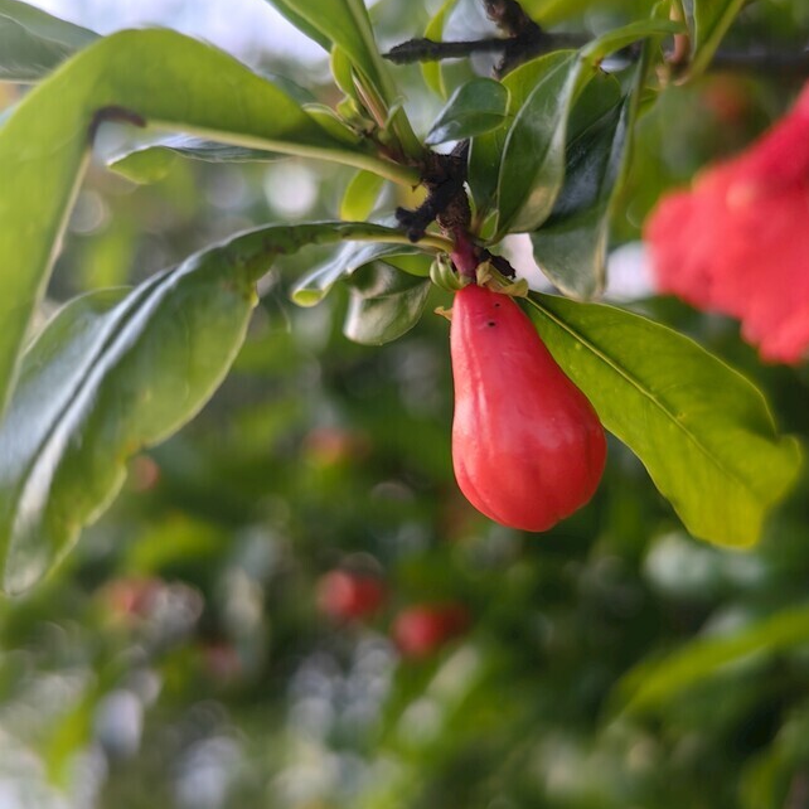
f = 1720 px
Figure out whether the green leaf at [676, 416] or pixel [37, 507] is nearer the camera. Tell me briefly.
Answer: Looking at pixel [37, 507] and the green leaf at [676, 416], the camera sits closer to pixel [37, 507].
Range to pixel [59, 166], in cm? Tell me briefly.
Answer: In camera coordinates, pixel [59, 166] has a depth of 19 cm.
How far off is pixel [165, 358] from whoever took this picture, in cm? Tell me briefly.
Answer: From the viewpoint of this photo, pixel [165, 358] is 20 cm away.
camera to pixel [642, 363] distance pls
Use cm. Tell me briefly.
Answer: Pixel [642, 363] appears at a camera distance of 23 cm.
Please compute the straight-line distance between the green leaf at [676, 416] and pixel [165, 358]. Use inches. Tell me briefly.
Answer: The segment joining the green leaf at [676, 416] and pixel [165, 358] has a length of 3 in.
